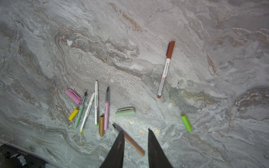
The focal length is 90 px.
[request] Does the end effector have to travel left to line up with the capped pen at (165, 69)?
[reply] No.
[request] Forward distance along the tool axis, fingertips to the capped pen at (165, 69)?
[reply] 0.170 meters.
